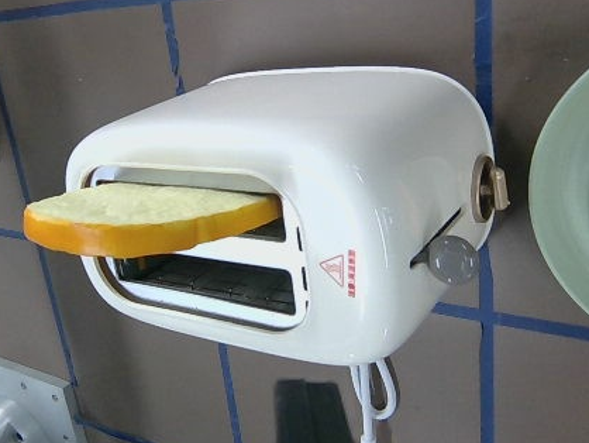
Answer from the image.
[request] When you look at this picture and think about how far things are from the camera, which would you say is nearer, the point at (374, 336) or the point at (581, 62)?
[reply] The point at (374, 336)
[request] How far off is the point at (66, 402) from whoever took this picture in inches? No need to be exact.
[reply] 31 inches
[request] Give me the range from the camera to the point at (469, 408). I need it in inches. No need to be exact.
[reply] 20 inches
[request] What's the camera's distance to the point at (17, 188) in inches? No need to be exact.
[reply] 28 inches
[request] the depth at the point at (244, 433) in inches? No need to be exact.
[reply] 26 inches
